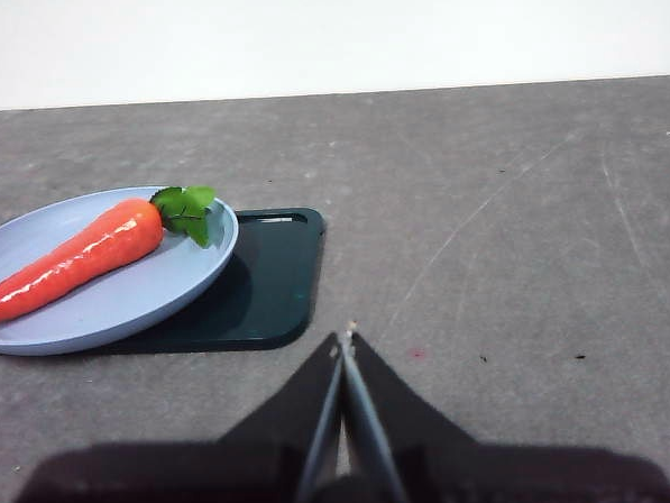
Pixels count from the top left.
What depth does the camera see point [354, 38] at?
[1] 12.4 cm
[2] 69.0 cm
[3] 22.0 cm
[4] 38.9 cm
2
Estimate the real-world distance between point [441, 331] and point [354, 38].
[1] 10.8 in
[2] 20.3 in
2
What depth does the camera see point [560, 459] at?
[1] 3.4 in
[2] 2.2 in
2
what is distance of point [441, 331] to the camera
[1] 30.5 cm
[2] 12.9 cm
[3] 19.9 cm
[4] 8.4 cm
1
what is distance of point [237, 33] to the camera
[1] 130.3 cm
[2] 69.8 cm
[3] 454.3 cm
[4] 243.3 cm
2
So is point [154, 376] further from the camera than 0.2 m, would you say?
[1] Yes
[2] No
1
